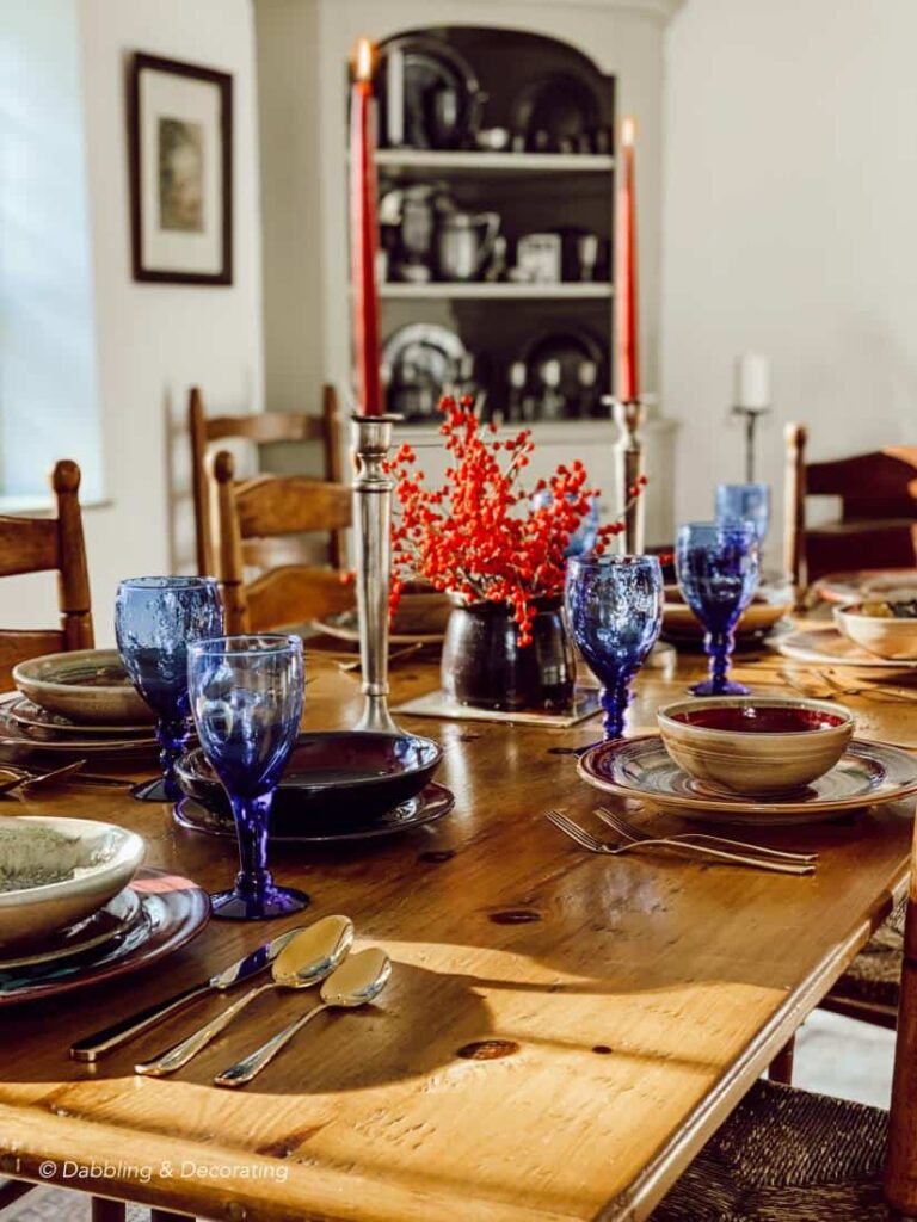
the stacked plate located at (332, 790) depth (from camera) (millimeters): 1807
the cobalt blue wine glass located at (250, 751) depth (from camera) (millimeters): 1658
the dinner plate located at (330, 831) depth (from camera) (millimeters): 1840
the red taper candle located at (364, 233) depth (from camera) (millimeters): 2041
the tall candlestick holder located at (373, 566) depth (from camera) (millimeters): 2108
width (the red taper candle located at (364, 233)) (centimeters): 2
